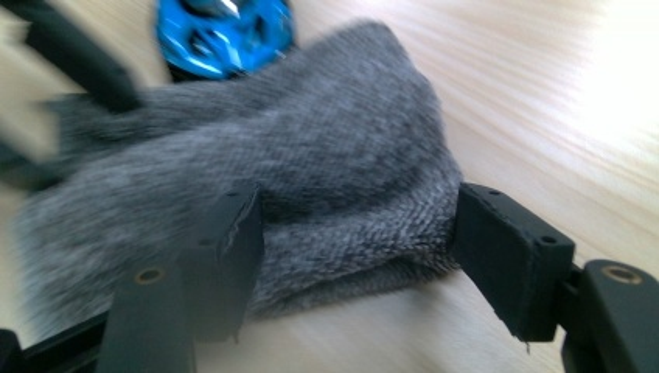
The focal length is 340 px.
- what is distance of the blue toy car at pixel [221, 31] to the camera
[cm]
- About 15.9 centimetres.
- what depth is the bulging sock at pixel [311, 156] at
[cm]
- About 10.6 centimetres.
- Is point [443, 41] or point [638, 129] the nearer one?
- Point [638, 129].
- How far is point [585, 59] from me, looking through this camera in cm?
- About 17.5 centimetres.
- Point [320, 117]: more than 6 centimetres from the lens or not? Reply YES or NO.
- YES.
- Judging from the image, how far is point [320, 117] from the blue toy car at pixel [221, 31] in cm?
- About 8.2 centimetres.
- So how far is point [443, 41] from the bulging sock at pixel [311, 156] in cm?
- About 12.6 centimetres.
- Camera distance of point [224, 338] in cm?
- About 6.8 centimetres.
